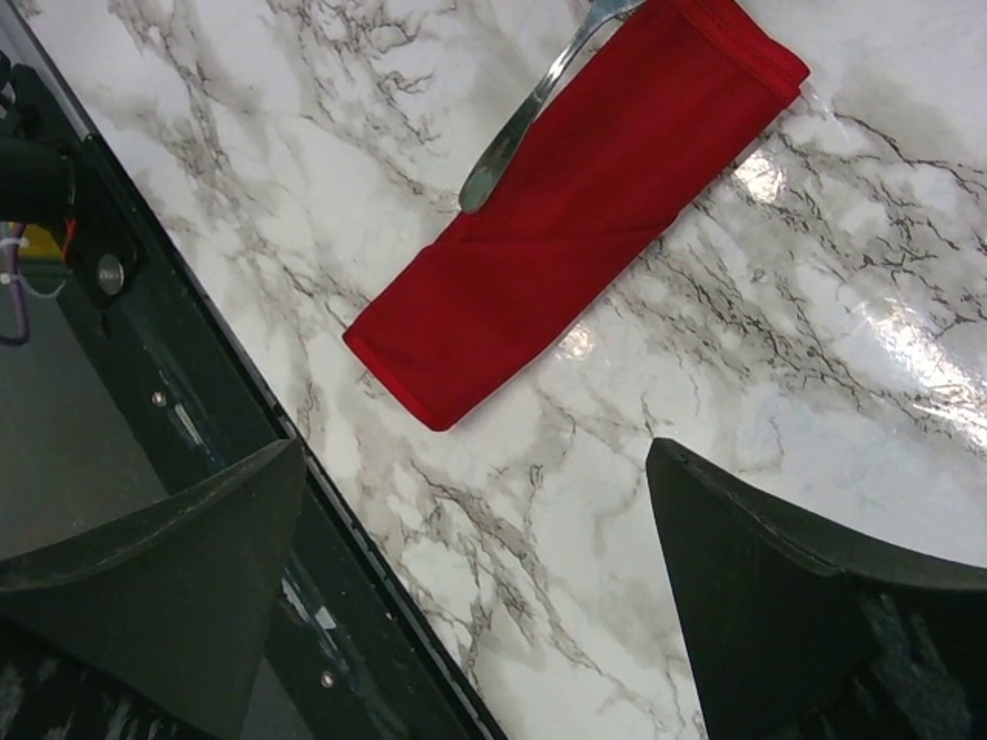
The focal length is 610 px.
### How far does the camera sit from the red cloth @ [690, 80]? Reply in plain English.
I'd estimate 0.258 m.

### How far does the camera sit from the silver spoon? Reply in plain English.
I'd estimate 0.302 m.

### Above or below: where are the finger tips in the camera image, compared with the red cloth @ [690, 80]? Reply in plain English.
In the camera image, the finger tips are below the red cloth @ [690, 80].

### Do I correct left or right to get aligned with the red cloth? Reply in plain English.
Right.

